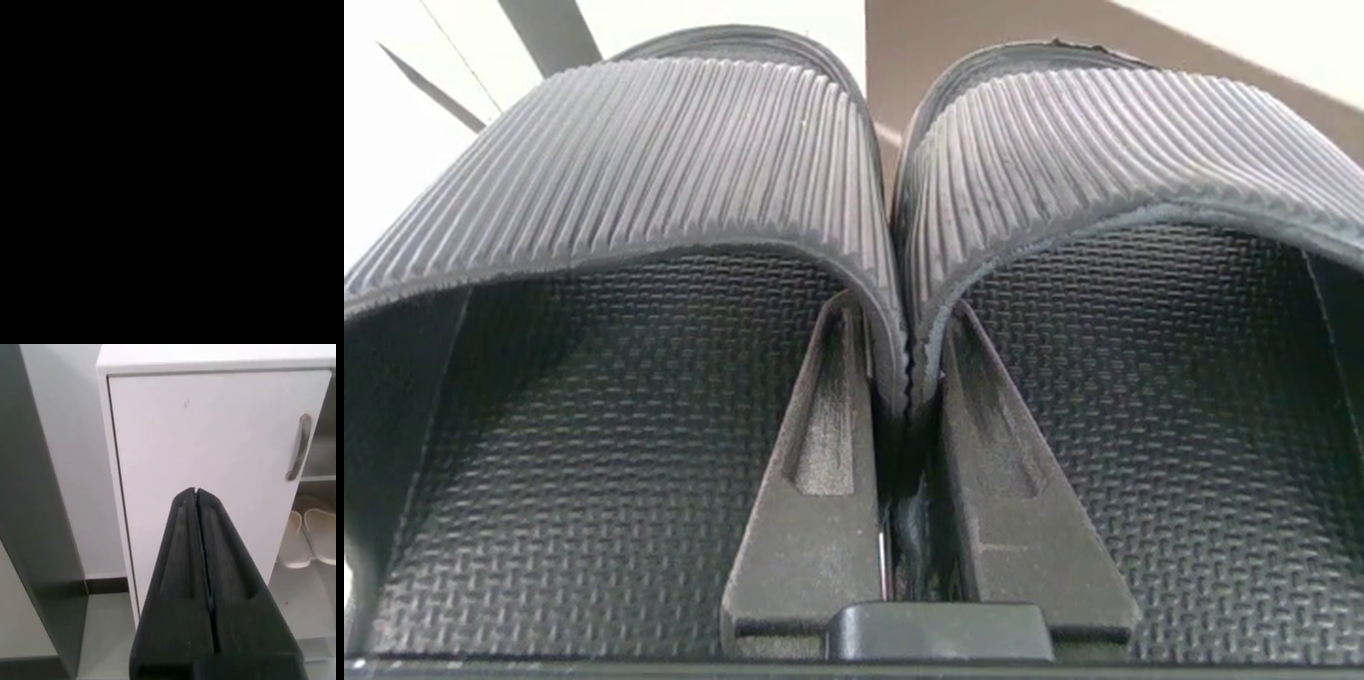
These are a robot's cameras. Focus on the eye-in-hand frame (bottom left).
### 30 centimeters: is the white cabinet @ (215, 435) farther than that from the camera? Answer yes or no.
Yes

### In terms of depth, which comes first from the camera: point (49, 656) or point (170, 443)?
Point (170, 443)

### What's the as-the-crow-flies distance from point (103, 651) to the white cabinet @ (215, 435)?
68.3 centimeters

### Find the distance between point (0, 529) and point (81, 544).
40.0 centimeters

